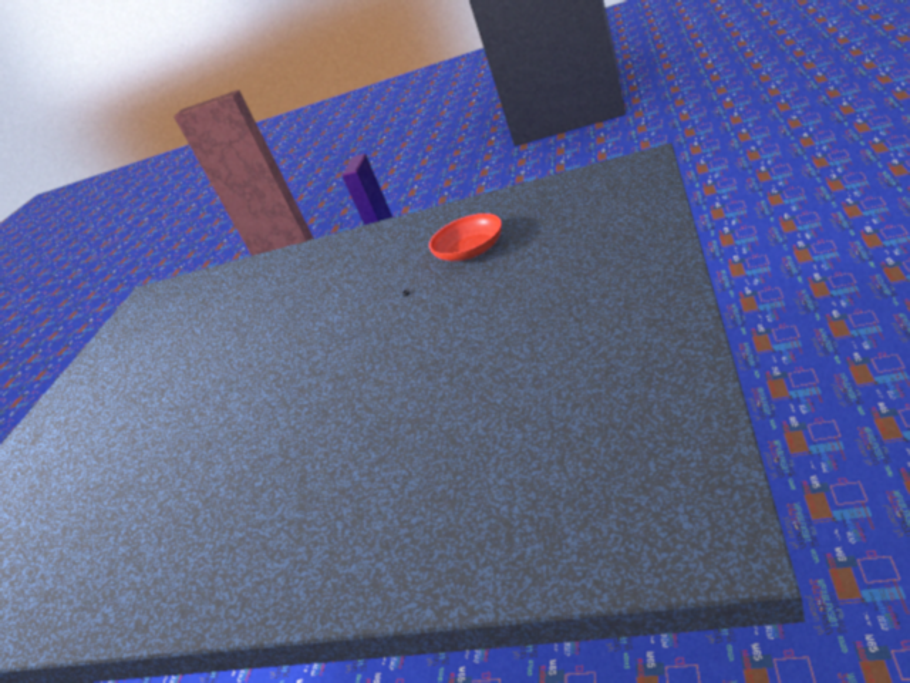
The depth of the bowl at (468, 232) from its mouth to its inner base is 20 mm.
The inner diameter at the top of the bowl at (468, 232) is 93 mm.
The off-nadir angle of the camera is 58 degrees.
